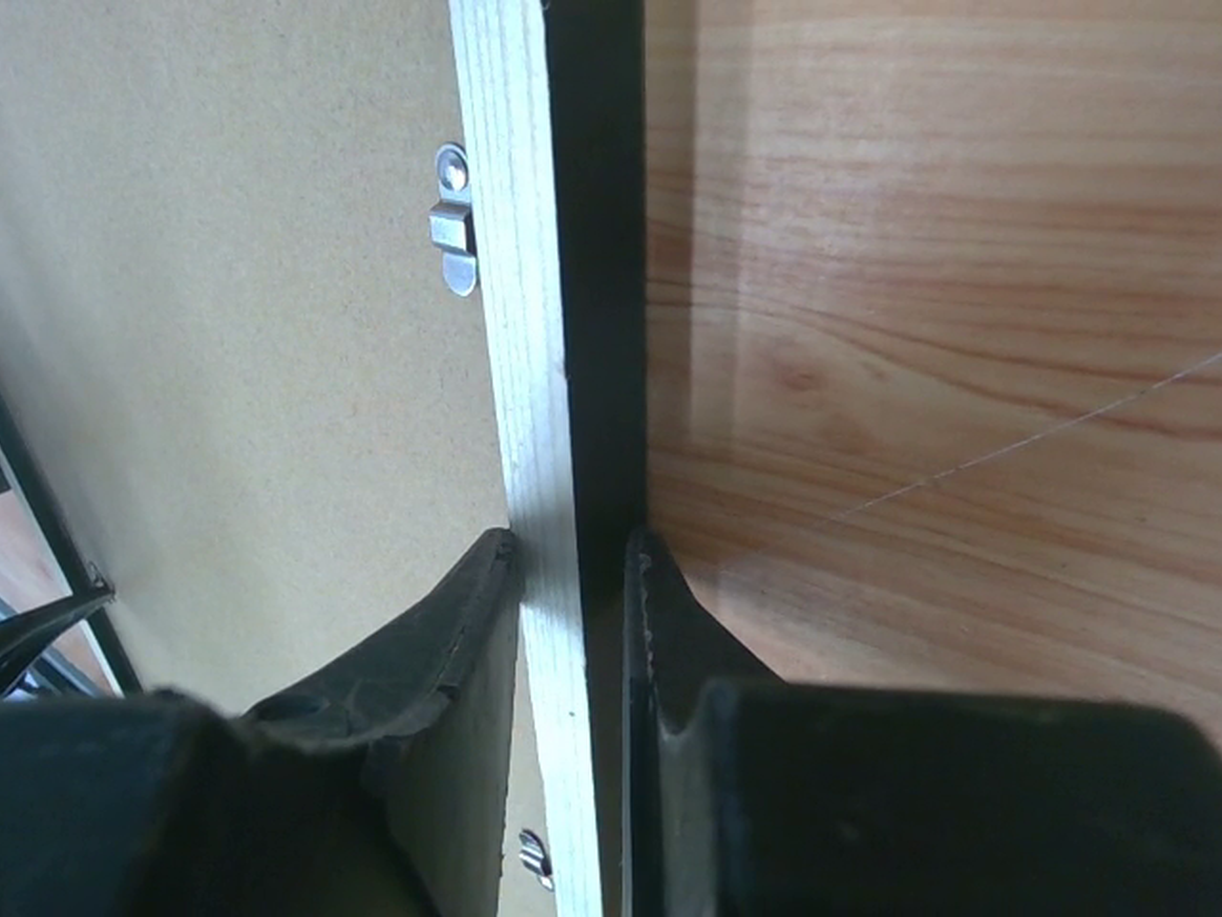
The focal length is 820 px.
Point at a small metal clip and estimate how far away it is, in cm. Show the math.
Location: (453, 211)
Opposite edges: (444, 146), (457, 292)
Size in pixels = √((457 - 444)² + (292 - 146)²) = 147 px
Actual size ≈ 2.4 cm
Depth = focal length · actual size / size in pixels = 820 · 2.4 / 147 = 13.4 cm
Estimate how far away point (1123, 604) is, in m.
0.10
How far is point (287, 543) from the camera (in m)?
0.24
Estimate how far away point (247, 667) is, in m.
0.32
